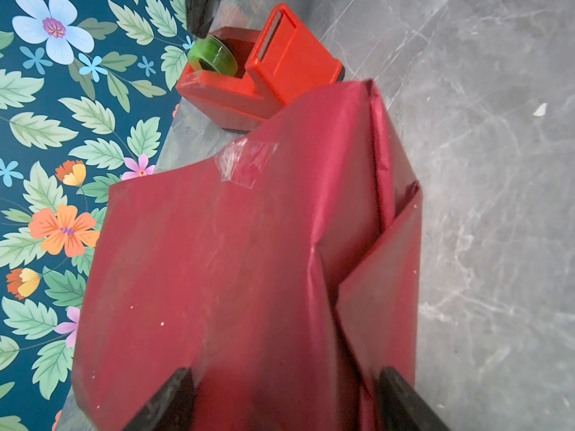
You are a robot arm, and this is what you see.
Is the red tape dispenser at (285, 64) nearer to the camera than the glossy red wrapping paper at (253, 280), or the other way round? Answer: the glossy red wrapping paper
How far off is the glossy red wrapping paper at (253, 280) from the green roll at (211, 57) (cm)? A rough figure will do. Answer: 20 centimetres
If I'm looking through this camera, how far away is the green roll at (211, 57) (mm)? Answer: 217 millimetres
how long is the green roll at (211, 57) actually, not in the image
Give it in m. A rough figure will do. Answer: 0.04 metres
